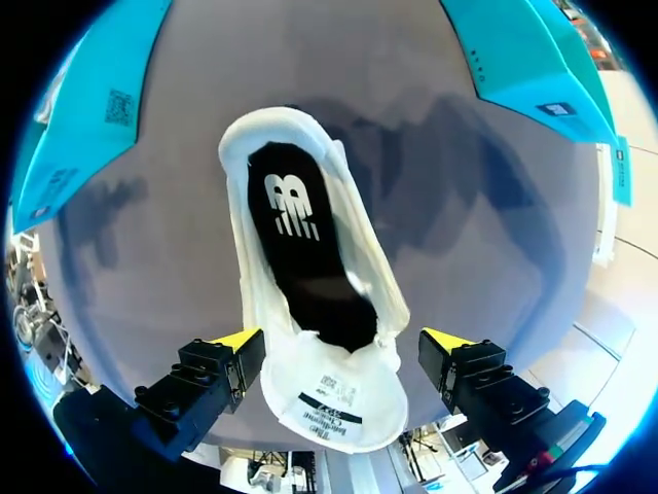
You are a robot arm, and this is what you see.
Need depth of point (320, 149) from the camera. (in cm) 8.6 centimeters.
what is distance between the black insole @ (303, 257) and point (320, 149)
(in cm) 10.0 centimeters.
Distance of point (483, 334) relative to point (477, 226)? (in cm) 19.9 centimeters.
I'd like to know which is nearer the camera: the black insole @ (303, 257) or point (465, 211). The black insole @ (303, 257).
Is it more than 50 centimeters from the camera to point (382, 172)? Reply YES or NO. NO.
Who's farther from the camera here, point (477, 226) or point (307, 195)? Point (477, 226).
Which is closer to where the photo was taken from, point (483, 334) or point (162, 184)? Point (162, 184).
